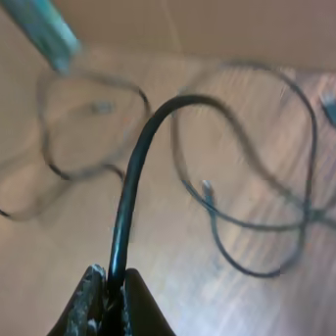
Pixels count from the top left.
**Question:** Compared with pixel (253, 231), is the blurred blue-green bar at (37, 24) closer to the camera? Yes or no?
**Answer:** No.

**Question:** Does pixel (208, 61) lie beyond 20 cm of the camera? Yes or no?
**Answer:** Yes.

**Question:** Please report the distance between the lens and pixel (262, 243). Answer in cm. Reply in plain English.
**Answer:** In this image, the depth of pixel (262, 243) is roughly 35.1 cm.

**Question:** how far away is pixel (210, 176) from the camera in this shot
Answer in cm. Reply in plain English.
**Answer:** Pixel (210, 176) has a depth from the camera of 39.9 cm.

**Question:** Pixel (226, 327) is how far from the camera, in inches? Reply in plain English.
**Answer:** Pixel (226, 327) appears at a camera distance of 12.9 in.

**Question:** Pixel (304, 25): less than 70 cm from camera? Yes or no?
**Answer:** Yes.

